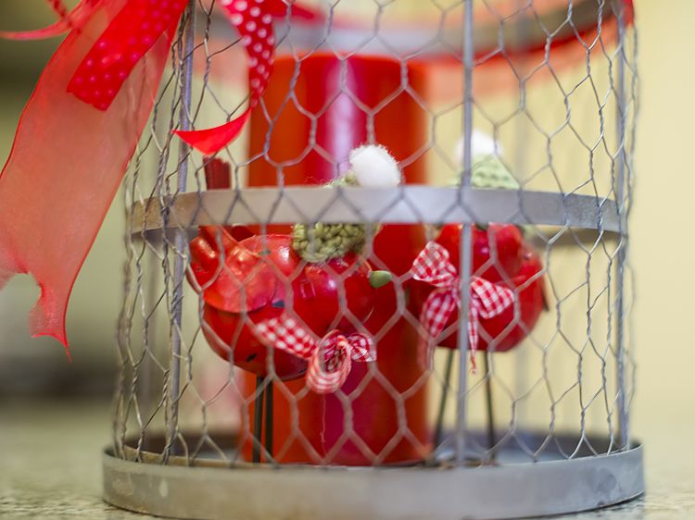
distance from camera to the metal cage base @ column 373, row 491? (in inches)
Roughly 17.8 inches

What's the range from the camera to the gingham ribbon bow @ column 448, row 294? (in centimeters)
Roughly 50.0 centimeters

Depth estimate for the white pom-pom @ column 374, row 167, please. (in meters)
Roughly 0.468 meters

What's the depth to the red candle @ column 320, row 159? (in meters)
Roughly 0.550 meters

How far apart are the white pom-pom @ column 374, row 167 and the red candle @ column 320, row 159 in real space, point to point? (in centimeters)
Roughly 8.5 centimeters

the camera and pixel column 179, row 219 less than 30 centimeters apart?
No

